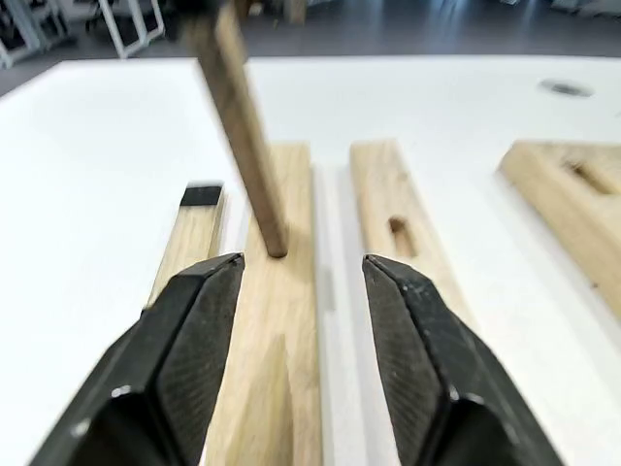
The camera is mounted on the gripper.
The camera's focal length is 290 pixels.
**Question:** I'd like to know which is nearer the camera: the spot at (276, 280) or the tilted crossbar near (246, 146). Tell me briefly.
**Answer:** The tilted crossbar near (246, 146), it seems.

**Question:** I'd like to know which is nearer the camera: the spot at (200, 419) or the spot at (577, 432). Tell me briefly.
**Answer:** The spot at (200, 419), it seems.

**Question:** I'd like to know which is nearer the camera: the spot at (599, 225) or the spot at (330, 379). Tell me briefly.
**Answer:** The spot at (330, 379), it seems.

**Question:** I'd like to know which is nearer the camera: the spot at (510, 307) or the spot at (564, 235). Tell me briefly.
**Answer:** The spot at (510, 307), it seems.

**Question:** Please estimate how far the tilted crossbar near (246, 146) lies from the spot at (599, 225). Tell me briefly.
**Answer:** It comes to 186 millimeters.

